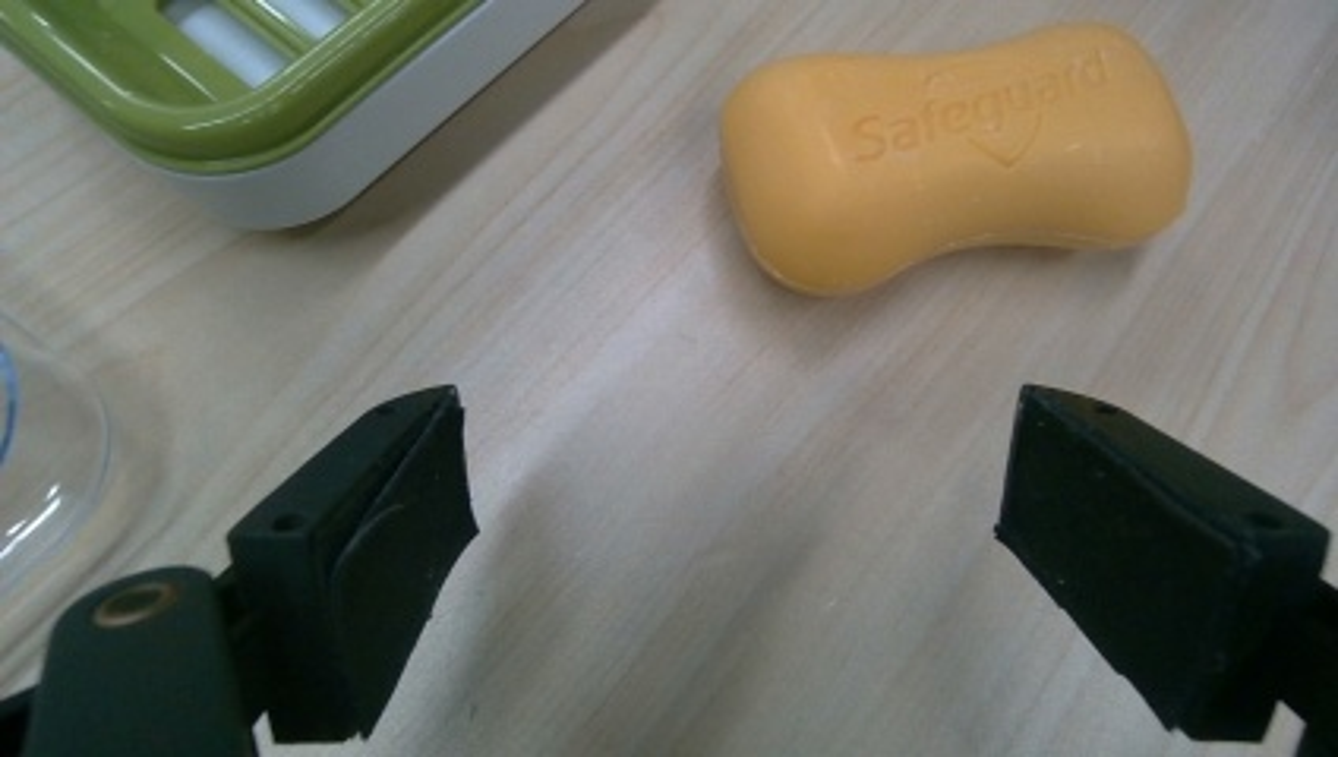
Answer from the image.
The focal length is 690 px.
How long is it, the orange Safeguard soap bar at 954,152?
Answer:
9.4 centimeters
